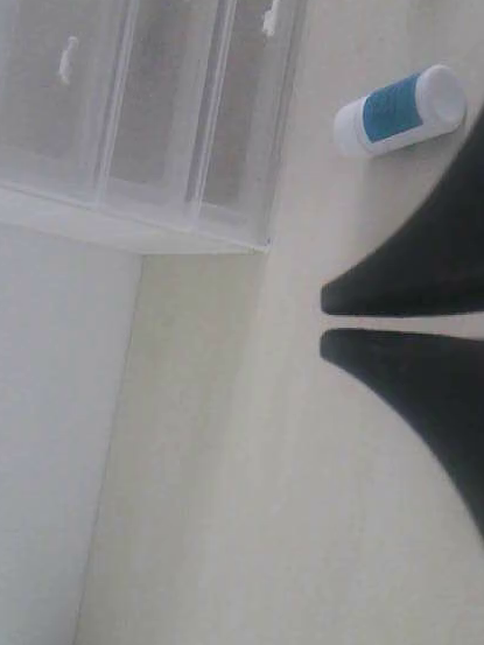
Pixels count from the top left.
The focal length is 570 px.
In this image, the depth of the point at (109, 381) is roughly 676 mm.
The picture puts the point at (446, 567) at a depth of 303 mm.
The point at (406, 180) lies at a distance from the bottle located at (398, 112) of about 48 mm.
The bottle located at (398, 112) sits 326 mm from the camera.
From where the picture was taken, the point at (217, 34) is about 428 mm away.
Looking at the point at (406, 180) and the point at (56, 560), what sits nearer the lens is the point at (406, 180).
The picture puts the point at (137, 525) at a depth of 598 mm.
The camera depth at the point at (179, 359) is 575 mm.
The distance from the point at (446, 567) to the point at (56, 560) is 505 mm.
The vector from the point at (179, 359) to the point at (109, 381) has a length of 141 mm.
